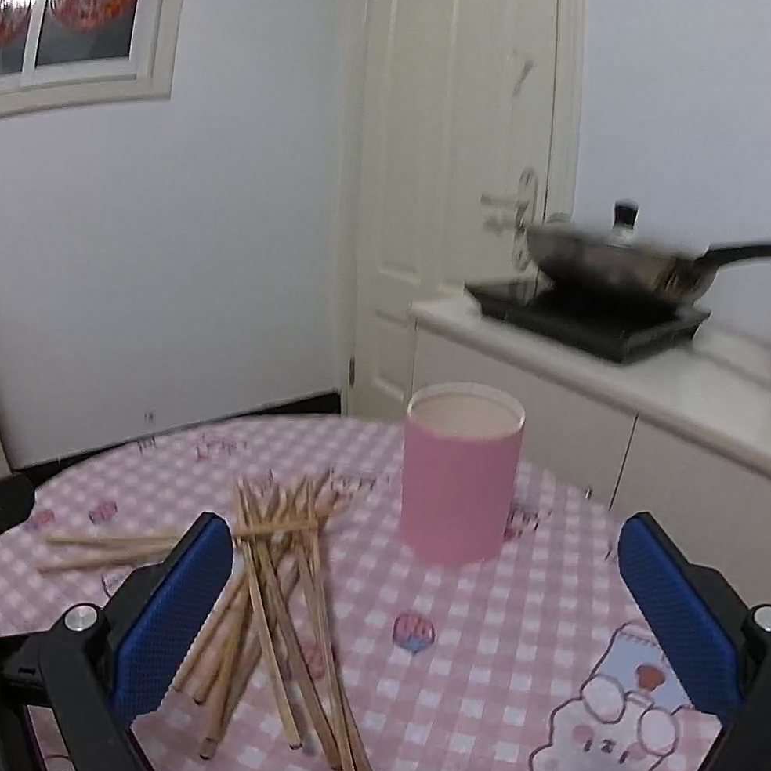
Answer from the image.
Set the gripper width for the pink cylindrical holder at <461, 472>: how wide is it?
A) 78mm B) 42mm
A
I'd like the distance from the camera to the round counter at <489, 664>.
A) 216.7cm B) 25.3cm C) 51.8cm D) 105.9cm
B
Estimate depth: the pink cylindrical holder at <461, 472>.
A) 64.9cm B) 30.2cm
B
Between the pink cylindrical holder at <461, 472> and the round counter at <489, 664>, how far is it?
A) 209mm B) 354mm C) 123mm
C
